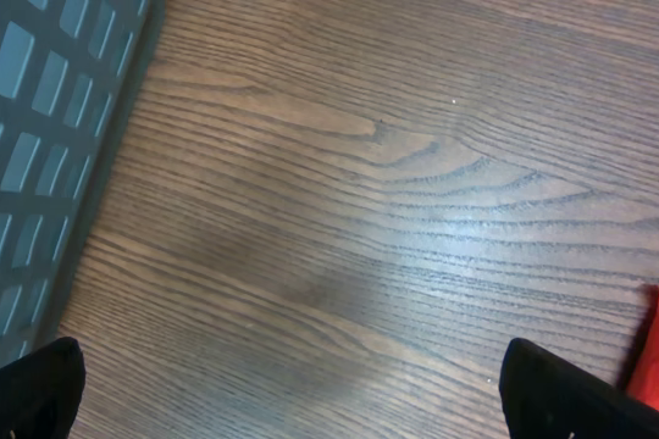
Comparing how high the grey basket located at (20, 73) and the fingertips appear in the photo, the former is higher.
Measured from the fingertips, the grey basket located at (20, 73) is 14.8cm away.
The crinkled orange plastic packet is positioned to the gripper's right.
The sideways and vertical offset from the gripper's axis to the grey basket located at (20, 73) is 10.2cm left and 5.6cm up.
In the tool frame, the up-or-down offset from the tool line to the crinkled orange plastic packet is 10.0cm down.
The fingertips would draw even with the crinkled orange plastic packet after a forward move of 8.0cm.
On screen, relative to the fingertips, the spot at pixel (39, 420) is lower.
